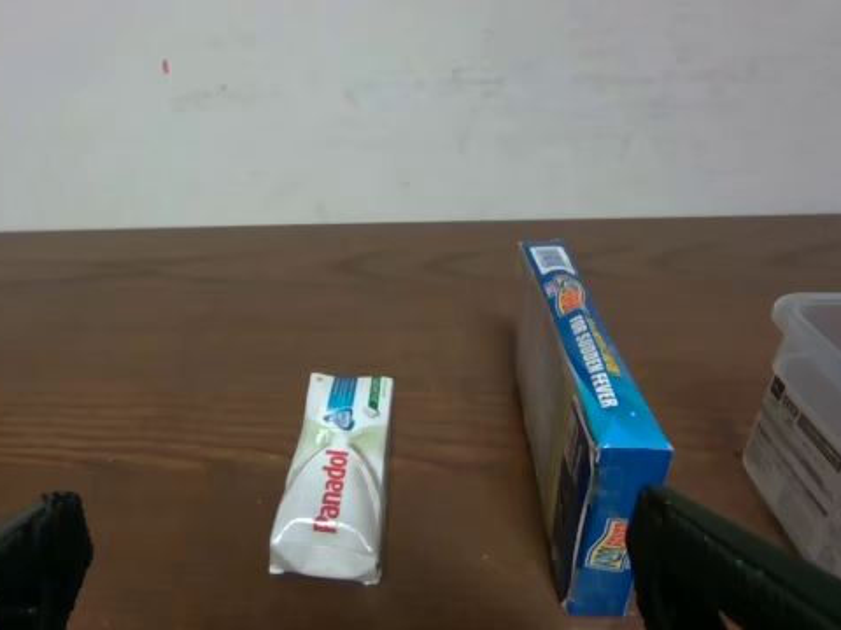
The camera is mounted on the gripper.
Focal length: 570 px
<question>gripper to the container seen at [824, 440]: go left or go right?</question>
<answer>right</answer>
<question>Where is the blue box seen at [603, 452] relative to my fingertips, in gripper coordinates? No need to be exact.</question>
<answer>right 9cm, down 5cm and forward 8cm</answer>
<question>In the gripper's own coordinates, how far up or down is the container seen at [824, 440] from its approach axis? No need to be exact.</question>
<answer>down 8cm</answer>
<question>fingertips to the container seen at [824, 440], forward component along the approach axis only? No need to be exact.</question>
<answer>about 12cm</answer>
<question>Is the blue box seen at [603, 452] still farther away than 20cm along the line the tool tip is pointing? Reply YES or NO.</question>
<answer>NO</answer>
